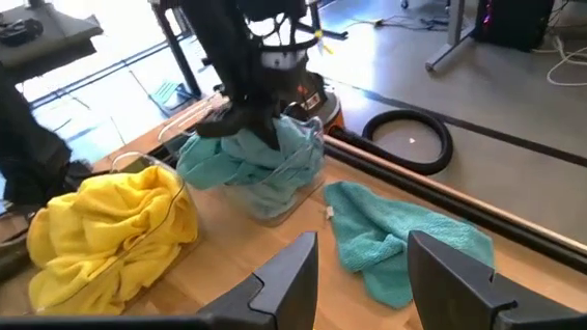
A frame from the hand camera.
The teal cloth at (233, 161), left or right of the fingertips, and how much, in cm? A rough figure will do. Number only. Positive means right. -16
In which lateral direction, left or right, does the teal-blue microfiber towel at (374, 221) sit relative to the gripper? right
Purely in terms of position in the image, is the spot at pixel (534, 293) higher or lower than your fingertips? lower
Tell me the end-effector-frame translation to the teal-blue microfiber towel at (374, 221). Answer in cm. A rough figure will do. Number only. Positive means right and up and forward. 5, -16, 34
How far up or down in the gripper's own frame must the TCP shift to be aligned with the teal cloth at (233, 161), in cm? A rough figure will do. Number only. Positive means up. -8
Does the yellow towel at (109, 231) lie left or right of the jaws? left
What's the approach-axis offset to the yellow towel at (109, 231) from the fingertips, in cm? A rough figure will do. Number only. 28
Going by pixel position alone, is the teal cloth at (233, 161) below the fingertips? no
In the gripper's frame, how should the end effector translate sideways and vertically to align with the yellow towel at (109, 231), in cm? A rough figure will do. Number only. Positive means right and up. -30, -15
